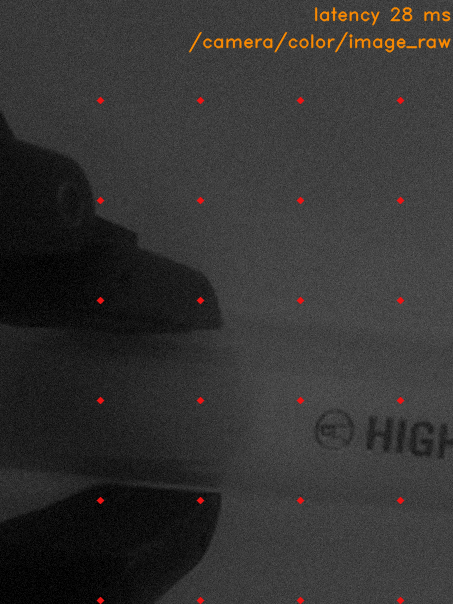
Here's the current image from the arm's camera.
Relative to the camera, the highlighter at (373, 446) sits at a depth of 3.4 in.
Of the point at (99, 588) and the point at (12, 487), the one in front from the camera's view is the point at (99, 588).
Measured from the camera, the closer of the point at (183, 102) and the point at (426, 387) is the point at (426, 387).
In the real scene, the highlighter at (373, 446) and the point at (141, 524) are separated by 1.4 in, point to point.
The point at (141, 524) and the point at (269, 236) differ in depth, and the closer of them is the point at (141, 524).
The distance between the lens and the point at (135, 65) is 4.3 in.
